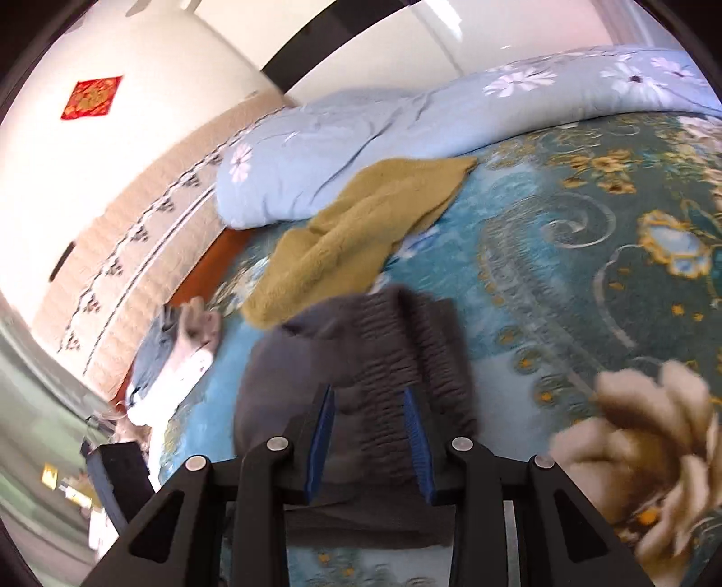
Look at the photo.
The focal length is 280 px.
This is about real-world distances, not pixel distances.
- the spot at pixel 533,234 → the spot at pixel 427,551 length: 27 cm
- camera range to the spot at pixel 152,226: 76 cm
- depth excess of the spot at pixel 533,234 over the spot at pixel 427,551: 10 cm
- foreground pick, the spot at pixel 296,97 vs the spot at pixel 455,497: the spot at pixel 455,497
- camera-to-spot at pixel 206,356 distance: 53 cm
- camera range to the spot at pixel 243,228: 94 cm
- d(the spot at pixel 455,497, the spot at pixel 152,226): 113 cm
